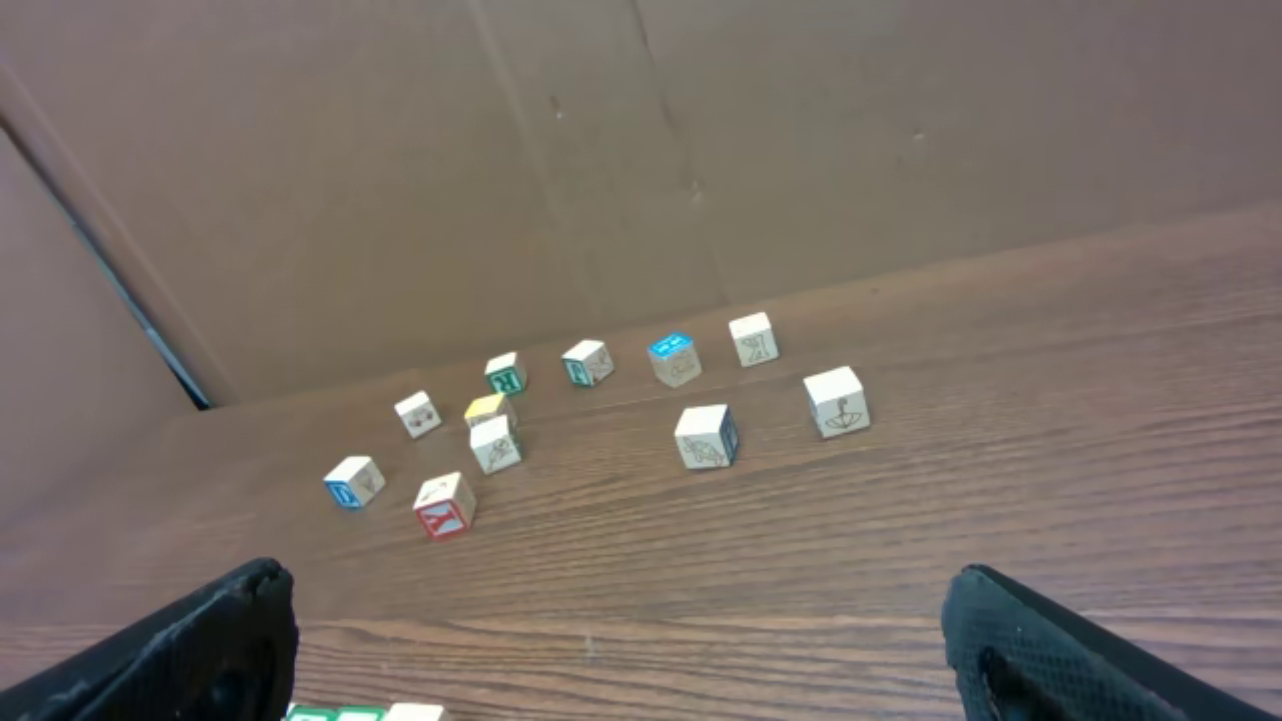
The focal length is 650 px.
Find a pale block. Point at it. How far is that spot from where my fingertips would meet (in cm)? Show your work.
Where the fingertips would meet: at (633, 596), depth ≈ 9.5 cm
Pale block: at (834, 389), depth ≈ 39.6 cm
Ahead = object depth - fingertip depth = 39.6 - 9.5 = 30.1 cm
Right of the fingertips ≈ 12.1 cm
Down from the fingertips ≈ -1.6 cm
Total distance = √(ahead² + right² + down²) = √(30.1² + 12.1² + (-1.6)²) = 32.5 cm
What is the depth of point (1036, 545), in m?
0.288
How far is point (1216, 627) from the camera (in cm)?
23.4
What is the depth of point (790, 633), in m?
0.293
